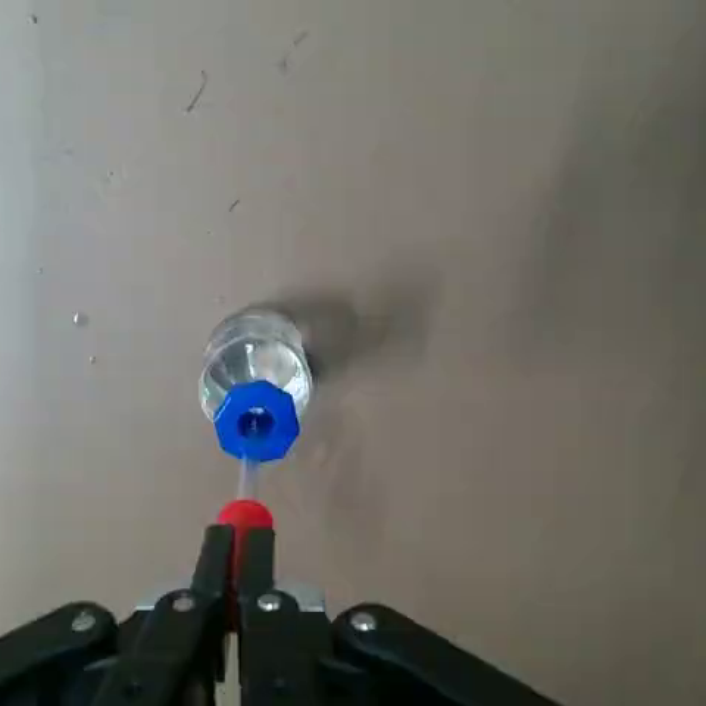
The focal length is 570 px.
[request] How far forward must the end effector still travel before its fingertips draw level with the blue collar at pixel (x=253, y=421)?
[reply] 9.4 centimetres
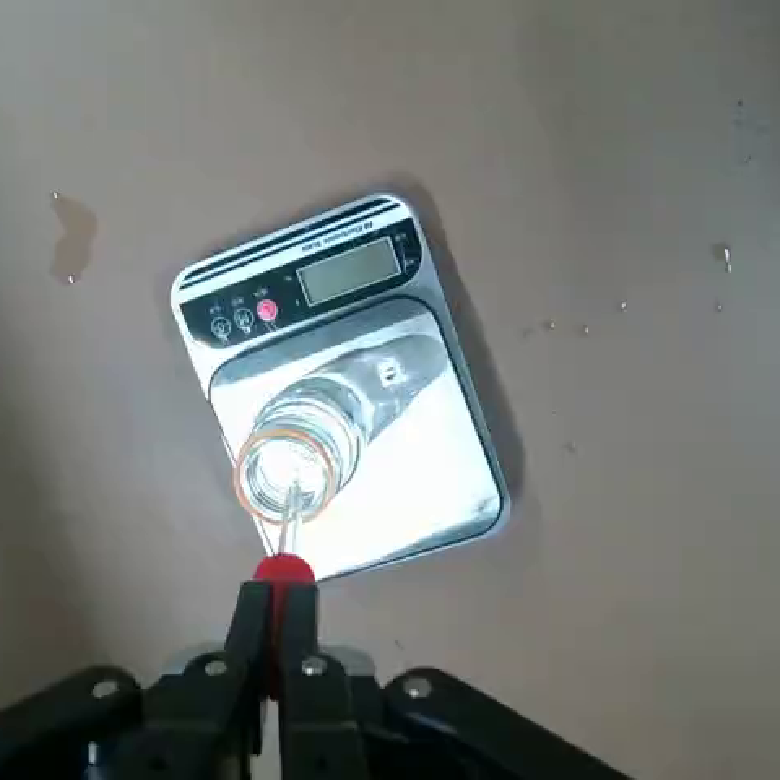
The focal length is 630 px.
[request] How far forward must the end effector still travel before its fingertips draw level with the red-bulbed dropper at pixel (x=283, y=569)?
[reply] 0.6 centimetres
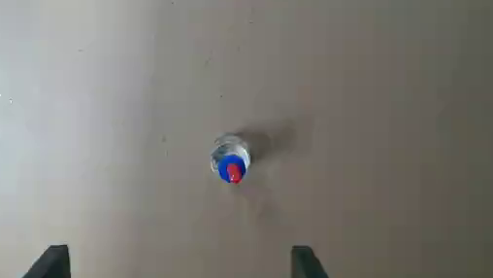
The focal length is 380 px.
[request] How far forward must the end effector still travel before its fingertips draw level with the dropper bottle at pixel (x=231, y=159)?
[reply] 32.5 centimetres
